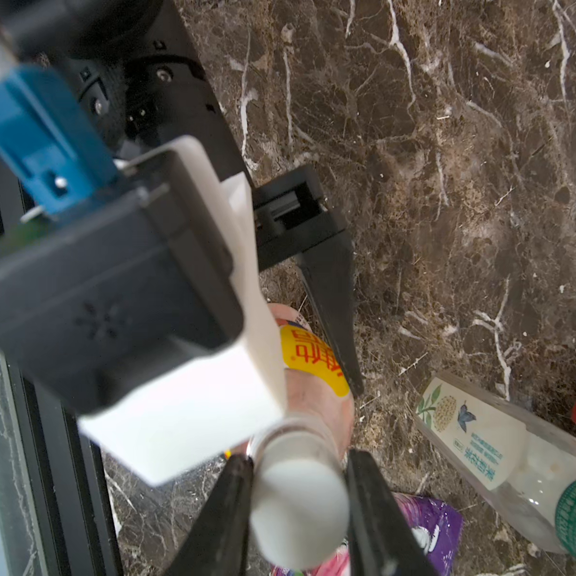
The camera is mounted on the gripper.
Q: how far are the fingertips from the pink bottle? Answer in cm. Round it. Digits only.
Answer: 1
